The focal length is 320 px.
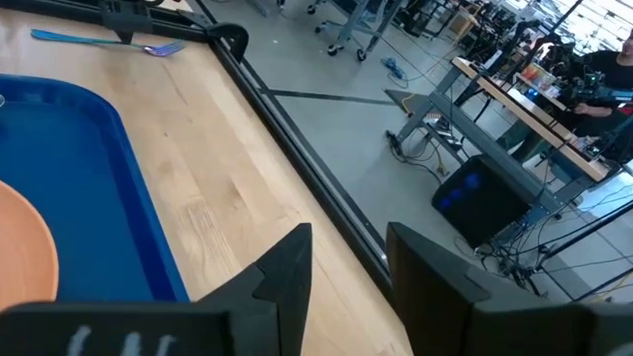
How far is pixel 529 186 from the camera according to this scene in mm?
2106

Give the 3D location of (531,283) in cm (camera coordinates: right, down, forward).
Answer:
(158.1, 77.5, 233.6)

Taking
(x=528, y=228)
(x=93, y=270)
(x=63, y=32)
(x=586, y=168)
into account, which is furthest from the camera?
(x=528, y=228)

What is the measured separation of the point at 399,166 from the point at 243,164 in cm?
227.6

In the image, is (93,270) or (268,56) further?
(268,56)

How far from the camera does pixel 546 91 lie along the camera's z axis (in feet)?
7.105

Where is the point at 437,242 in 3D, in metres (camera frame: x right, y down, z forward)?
(0.810, 0.431, 2.141)

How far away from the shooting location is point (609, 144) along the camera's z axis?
87.12 inches

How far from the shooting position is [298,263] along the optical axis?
7.4cm

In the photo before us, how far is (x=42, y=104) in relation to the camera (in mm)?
350

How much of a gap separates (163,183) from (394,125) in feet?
9.595

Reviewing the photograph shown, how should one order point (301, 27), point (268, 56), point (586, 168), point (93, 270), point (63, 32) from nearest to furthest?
point (93, 270) → point (63, 32) → point (586, 168) → point (268, 56) → point (301, 27)

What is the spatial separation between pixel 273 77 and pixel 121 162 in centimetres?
237.3

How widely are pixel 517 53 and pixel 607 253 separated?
225.3 centimetres

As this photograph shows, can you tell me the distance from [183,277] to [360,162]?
2.101 metres

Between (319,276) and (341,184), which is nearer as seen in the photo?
(319,276)

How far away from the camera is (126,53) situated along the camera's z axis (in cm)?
48.2

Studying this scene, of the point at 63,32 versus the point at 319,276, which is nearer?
the point at 319,276

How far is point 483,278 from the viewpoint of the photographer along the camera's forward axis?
0.066 m

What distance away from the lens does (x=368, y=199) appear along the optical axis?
2080 millimetres

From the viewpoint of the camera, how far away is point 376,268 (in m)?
0.410

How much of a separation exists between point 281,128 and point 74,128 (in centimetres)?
27.0

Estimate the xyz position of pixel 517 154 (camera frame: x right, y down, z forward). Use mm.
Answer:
(1456, -170, 2313)
